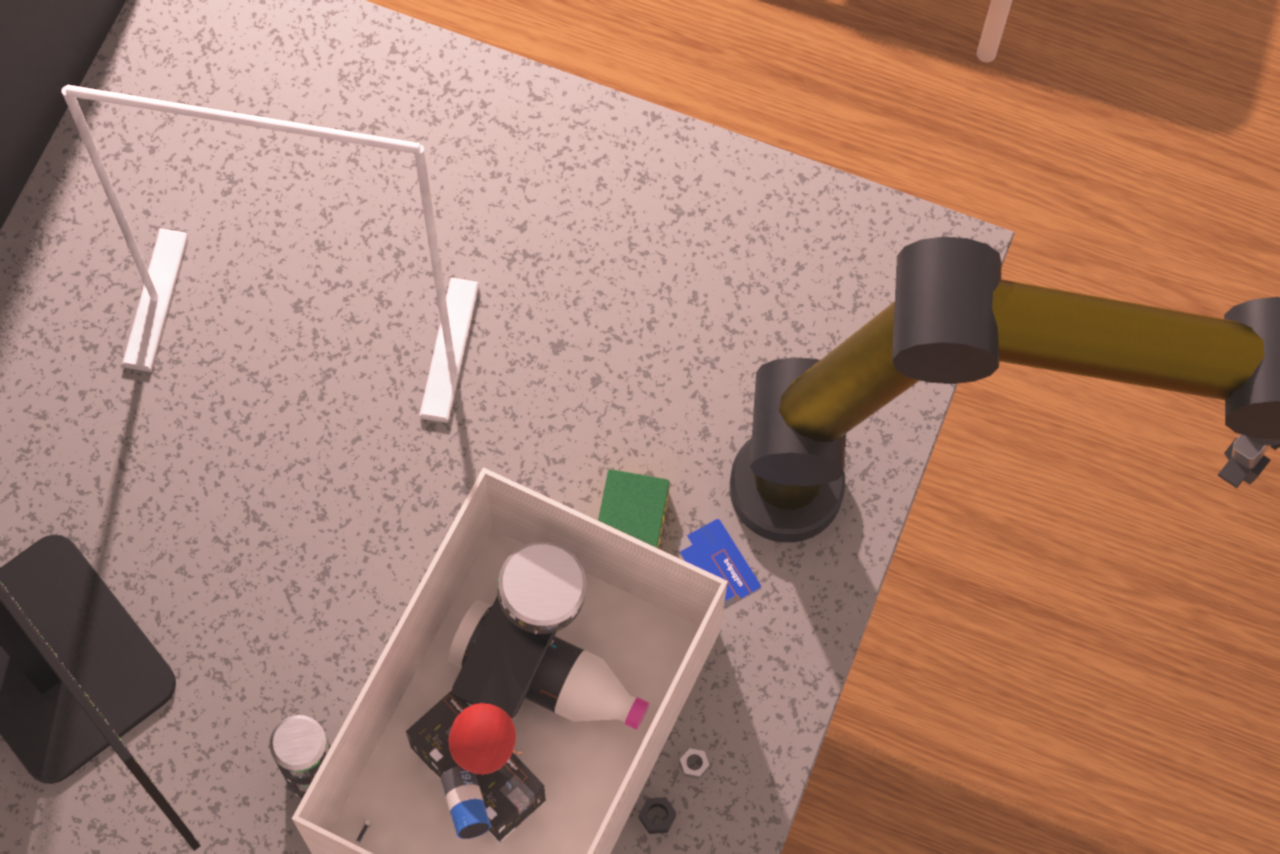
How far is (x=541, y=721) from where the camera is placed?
7.920 ft

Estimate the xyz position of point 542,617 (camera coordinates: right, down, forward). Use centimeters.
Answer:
(-9.3, 18.2, 231.9)

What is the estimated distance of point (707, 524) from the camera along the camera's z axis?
2494mm

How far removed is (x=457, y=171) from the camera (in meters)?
2.64

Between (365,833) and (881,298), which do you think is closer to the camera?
(365,833)

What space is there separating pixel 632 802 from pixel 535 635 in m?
0.19

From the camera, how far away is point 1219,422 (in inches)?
130.88

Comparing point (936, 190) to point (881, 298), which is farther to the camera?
point (936, 190)

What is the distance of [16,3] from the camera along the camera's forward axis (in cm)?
244.2

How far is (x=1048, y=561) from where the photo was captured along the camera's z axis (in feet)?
10.66

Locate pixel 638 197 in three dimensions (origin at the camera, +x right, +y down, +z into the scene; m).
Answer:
(-0.002, -0.249, 2.629)

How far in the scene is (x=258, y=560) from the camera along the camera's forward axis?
247.4cm

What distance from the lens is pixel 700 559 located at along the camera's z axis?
2480mm

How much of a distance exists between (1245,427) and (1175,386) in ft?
0.28

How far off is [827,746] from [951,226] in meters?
0.83

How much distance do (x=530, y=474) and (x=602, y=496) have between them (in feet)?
0.26
